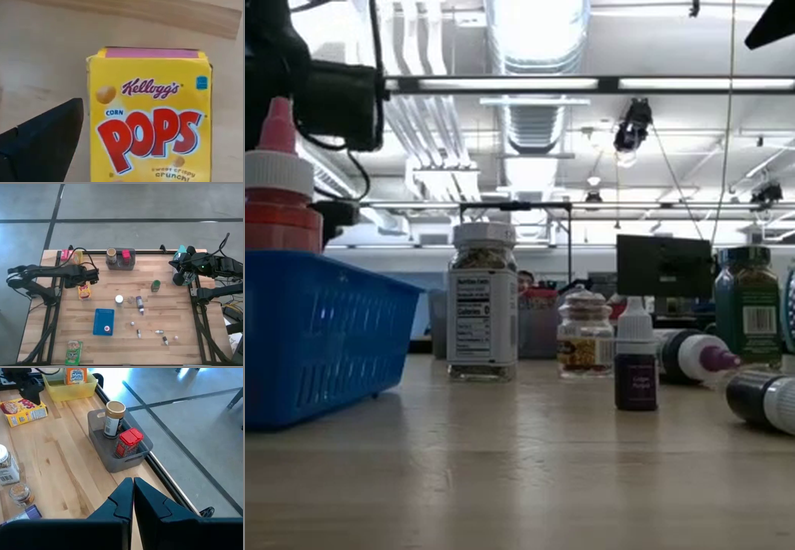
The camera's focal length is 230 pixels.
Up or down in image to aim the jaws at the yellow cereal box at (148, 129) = Down
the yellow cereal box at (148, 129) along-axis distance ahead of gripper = 1.8 centimetres
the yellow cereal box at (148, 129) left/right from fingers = Left: 0.8 centimetres
